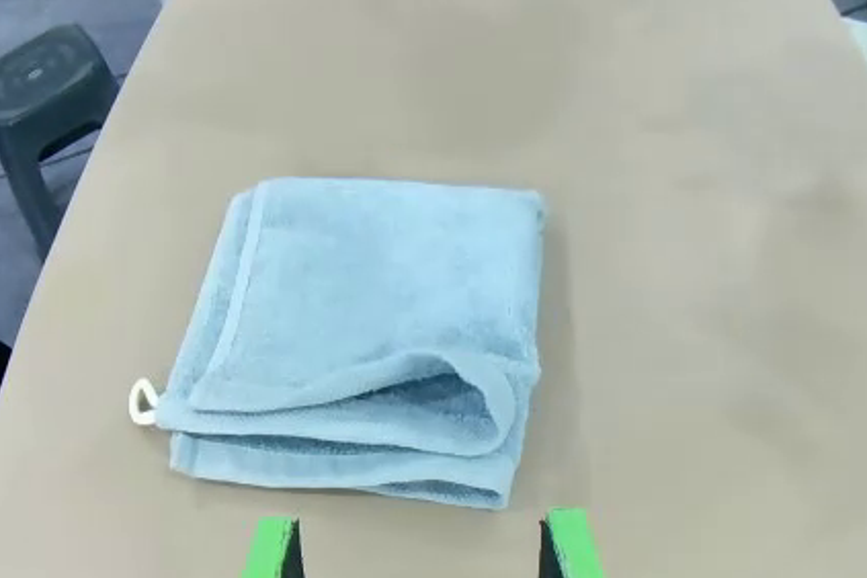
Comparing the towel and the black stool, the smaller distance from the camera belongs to the towel.
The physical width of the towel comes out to 18.4 cm.
